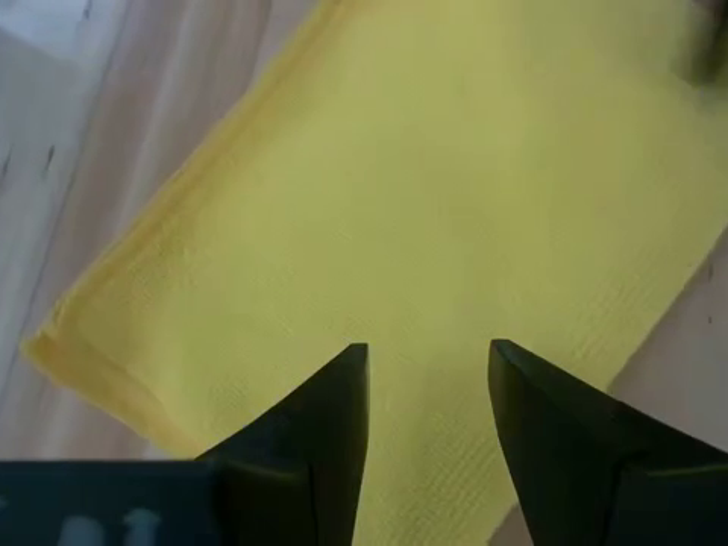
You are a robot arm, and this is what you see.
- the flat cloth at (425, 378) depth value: 0.148 metres
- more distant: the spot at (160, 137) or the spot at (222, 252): the spot at (160, 137)
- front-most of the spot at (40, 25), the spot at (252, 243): the spot at (252, 243)
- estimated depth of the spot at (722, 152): 0.139 metres
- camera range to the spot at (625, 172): 0.144 metres
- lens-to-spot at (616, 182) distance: 0.144 metres
